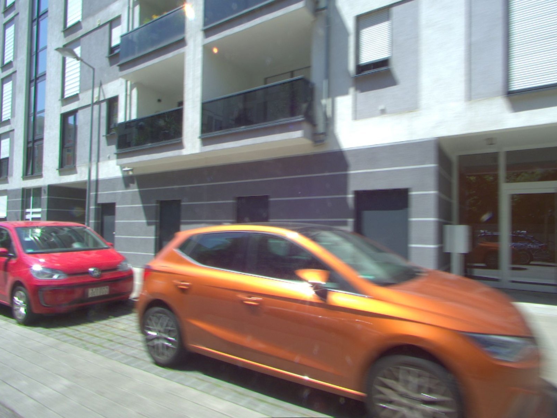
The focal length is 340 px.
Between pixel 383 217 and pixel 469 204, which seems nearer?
pixel 383 217

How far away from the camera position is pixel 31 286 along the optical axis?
5.08 meters

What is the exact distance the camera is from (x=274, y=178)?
861cm

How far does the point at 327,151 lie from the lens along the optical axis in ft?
25.5

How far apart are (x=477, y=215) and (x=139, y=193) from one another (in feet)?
37.2

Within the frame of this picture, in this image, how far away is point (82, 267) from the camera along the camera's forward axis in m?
5.50

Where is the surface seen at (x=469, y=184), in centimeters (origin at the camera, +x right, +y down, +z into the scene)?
(650, -79, 1124)

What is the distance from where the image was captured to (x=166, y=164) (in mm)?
11044

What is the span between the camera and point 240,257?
3177 mm

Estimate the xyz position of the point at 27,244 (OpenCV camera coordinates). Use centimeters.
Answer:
(-456, 63, 653)

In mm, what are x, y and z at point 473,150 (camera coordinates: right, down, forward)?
(4838, -1385, 8197)

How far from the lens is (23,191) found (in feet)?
55.9

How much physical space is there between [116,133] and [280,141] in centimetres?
757

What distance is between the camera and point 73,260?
556 cm

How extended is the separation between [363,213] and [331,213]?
2.40ft

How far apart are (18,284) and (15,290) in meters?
0.09

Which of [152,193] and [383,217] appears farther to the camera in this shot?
[152,193]

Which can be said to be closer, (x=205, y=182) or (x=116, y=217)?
(x=205, y=182)

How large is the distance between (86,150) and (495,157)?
1440 cm

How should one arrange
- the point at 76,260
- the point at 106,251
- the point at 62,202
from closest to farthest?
the point at 76,260
the point at 106,251
the point at 62,202

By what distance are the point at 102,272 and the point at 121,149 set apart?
6.71 m

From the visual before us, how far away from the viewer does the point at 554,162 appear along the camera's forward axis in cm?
935

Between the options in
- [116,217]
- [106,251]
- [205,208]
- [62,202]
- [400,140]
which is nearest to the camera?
[106,251]
